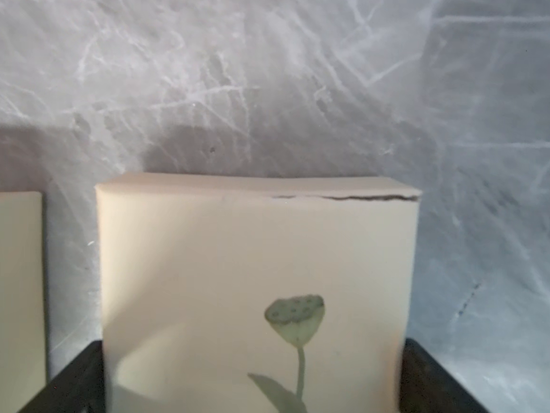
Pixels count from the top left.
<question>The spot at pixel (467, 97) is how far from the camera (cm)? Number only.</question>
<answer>11.0</answer>
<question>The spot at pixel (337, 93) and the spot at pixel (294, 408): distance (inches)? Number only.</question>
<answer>3.6</answer>
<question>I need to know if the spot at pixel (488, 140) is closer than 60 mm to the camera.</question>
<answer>no</answer>
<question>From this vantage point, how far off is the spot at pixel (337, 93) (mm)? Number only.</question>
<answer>108</answer>
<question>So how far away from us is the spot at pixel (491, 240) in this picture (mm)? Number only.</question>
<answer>120</answer>
